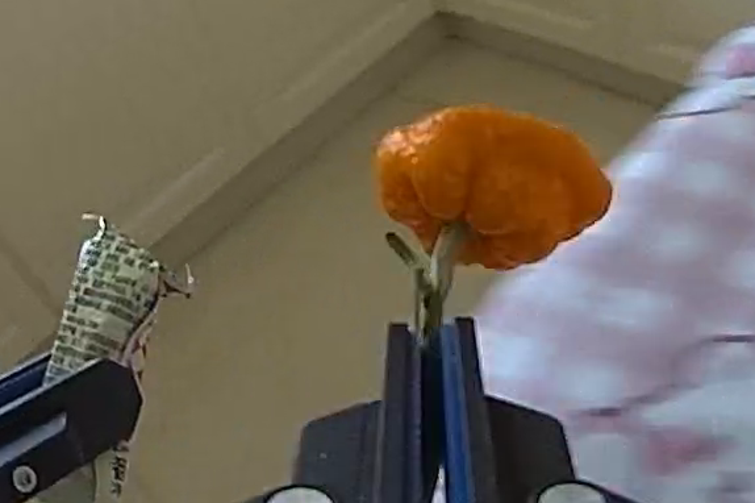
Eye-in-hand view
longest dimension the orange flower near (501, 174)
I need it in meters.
approx. 0.039m
